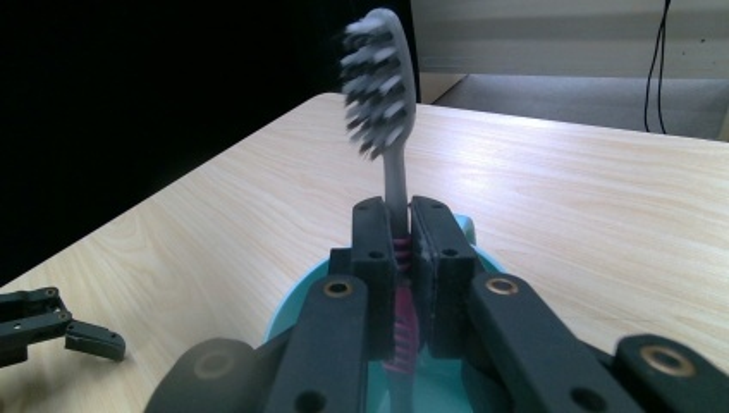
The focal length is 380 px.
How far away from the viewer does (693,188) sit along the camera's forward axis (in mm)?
256

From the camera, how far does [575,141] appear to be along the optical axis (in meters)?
0.332

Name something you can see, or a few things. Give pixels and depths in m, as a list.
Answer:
- teal cup [286, 314]: 0.136 m
- toothbrush [375, 81]: 0.085 m

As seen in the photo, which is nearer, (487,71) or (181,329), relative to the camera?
(181,329)

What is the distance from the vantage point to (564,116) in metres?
1.490

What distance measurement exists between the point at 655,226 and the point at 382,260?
0.247 metres

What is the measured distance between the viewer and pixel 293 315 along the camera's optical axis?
139 mm

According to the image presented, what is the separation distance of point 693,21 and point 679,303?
1.191 meters

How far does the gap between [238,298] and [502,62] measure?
4.586ft

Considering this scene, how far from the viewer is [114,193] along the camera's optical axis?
35.68 inches

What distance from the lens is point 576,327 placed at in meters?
0.204

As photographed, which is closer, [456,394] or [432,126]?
[456,394]

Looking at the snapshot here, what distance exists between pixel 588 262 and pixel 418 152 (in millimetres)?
200

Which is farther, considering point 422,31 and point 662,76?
point 422,31

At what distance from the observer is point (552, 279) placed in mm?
231

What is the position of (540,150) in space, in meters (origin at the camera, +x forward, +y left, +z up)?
(0.336, -0.160, 0.050)

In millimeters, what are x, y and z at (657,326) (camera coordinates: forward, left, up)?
(193, -153, -63)

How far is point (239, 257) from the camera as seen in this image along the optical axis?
0.334 m
